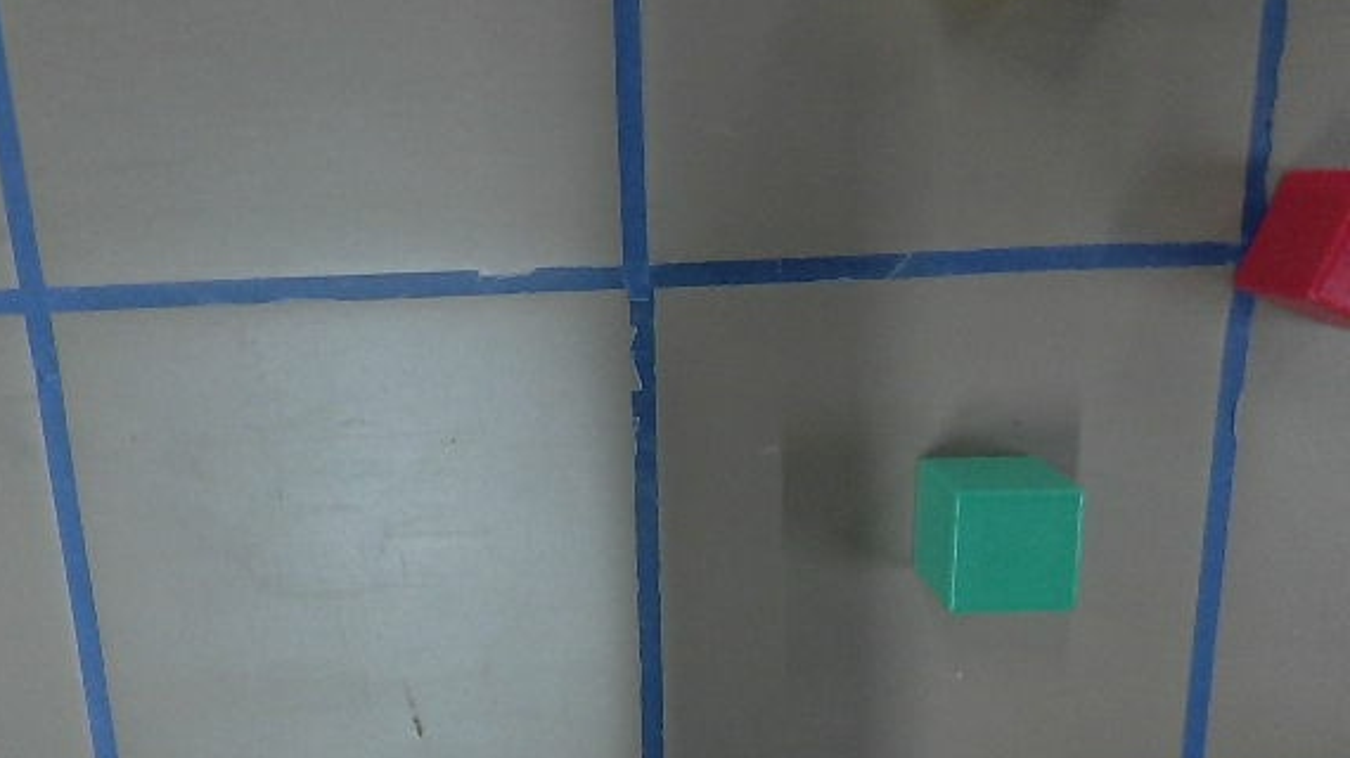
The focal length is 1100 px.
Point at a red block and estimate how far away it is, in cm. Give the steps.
Pixel: (1294, 264)
Edges: (1293, 174), (1293, 309)
Apparent span = 309 - 174 = 135 px
Actual span ≈ 4.9 cm
Depth = focal length × actual span / apparent span = 1100 × 4.9 / 135 = 39.9 cm
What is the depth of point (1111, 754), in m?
0.47
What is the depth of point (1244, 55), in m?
0.40
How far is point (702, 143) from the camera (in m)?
0.40
